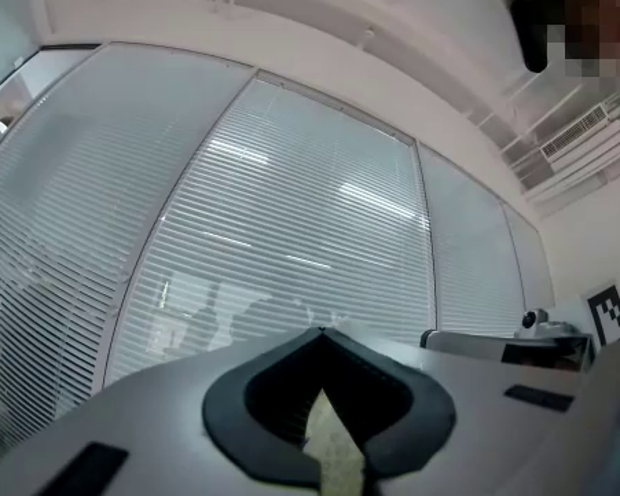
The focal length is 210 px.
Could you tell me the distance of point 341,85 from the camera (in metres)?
1.073

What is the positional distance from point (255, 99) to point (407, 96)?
129.9 cm

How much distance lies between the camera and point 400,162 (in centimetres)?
102.3

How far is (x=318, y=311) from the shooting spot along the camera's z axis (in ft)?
2.078

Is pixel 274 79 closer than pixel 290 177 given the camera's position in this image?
No

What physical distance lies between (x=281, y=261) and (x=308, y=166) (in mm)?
414

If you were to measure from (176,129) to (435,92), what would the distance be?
236.1cm

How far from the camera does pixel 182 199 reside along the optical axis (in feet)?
1.948

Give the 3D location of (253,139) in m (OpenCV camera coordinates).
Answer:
(-0.232, -0.435, 0.758)

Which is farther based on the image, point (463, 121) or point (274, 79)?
point (463, 121)

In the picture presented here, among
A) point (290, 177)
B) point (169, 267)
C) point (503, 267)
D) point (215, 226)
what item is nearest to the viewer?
point (169, 267)

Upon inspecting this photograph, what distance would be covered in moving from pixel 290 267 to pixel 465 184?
53.95 inches

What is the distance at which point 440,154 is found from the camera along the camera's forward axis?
47.16 inches

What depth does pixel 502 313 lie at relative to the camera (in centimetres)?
91.1

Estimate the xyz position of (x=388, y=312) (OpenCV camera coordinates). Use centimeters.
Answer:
(27.8, 23.6, 70.4)

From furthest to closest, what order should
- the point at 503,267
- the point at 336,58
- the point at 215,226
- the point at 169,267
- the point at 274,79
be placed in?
1. the point at 336,58
2. the point at 503,267
3. the point at 274,79
4. the point at 215,226
5. the point at 169,267

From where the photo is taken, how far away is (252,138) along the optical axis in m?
0.758

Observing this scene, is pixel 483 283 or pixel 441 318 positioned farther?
pixel 483 283

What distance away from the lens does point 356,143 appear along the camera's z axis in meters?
0.958

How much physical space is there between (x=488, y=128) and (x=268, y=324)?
296.1 cm

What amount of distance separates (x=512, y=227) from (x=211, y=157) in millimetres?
2133

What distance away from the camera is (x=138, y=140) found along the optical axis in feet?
1.901

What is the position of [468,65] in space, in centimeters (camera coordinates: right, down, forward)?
(145.5, -167.2, 118.2)
